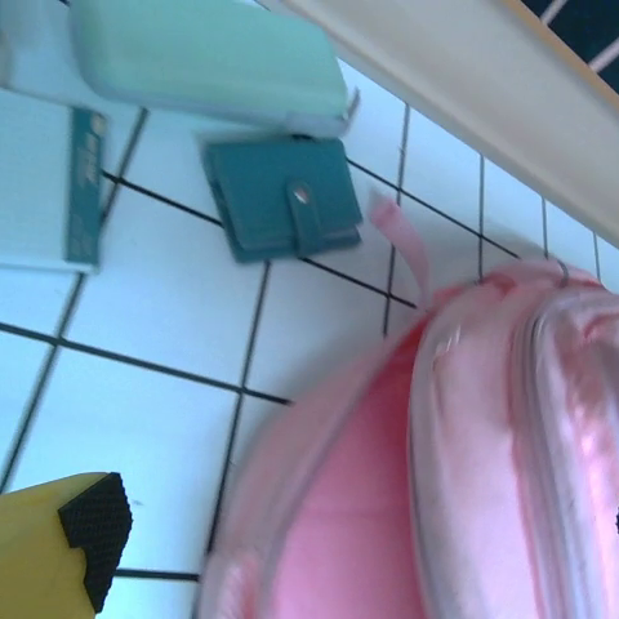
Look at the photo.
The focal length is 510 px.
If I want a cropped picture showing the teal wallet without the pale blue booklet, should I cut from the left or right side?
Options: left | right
left
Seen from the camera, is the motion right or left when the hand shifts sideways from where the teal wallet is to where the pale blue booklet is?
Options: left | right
left
